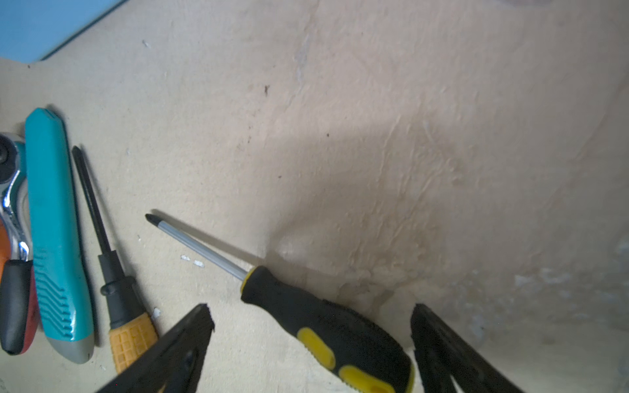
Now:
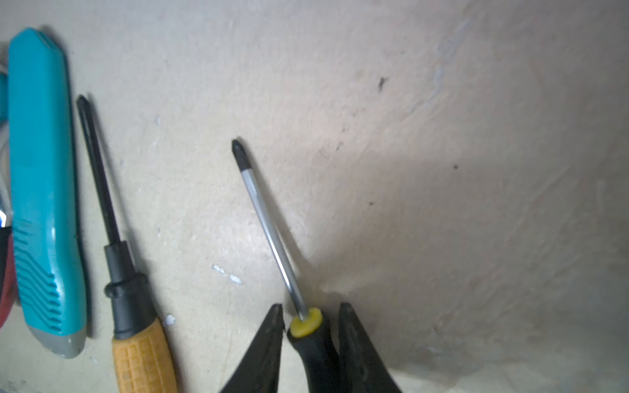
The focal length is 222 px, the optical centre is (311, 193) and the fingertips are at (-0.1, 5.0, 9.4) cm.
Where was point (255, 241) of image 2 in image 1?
[207, 227]
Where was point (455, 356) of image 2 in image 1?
[371, 288]
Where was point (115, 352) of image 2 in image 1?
[111, 340]
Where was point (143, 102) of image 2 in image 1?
[117, 141]
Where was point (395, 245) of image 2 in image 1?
[303, 205]
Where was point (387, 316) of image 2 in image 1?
[312, 265]
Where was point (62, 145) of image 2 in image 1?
[65, 185]
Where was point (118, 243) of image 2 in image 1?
[108, 252]
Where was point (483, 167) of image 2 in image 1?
[345, 130]
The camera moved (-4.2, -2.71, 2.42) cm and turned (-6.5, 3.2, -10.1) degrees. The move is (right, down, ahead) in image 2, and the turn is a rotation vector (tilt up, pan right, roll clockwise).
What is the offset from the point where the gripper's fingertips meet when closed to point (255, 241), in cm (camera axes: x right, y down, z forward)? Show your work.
In image 1: (207, 227)
Lens distortion: small
Without the rotation = (207, 227) rotated by (6.5, -3.2, 10.1) degrees = (190, 182)
Shift in x = 190 - 255 = -65 px
Pixels from centre = 190 - 311 = -121 px
Depth = (focal length * move right - pixels from centre * move ahead) / shift = (222 * (-4.2) - (-121) * 2.42) / (-65) = (-932.4 - (-292.82)) / (-65) = -639.58 / (-65) = 9.8 cm
Right of the camera = (x - centre x) * depth / focal length = (255 - 311) * 9.8 / 222 = -2.5 cm
Down from the camera = (y - centre y) * depth / focal length = (241 - 193) * 9.8 / 222 = 2.1 cm
From the fingertips = (right, down, depth) - fingertips = (-2.5, 2.1, 9.8) - (-0.1, 5.0, 9.4) = (-2.4, -2.9, 0.4) cm
If I closed now, would that point be between the fingertips? no
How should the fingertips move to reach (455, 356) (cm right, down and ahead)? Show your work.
In image 1: (371, 288)
Lens distortion: small
Without the rotation = (371, 288) rotated by (6.5, -3.2, 10.1) degrees = (341, 266)
Shift in x = 341 - 455 = -114 px
Pixels from centre = 341 - 311 = 30 px
Depth = (focal length * move right - pixels from centre * move ahead) / shift = (222 * (-4.2) - 30 * 2.42) / (-114) = (-932.4 - 72.6) / (-114) = -1005 / (-114) = 8.8 cm
Right of the camera: about 5.7 cm
Down from the camera: about 6.0 cm
From the fingertips = (right, down, depth) - fingertips = (5.7, 6.0, 8.8) - (-0.1, 5.0, 9.4) = (5.8, 1.0, -0.6) cm
If I closed now, would that point be between the fingertips? no
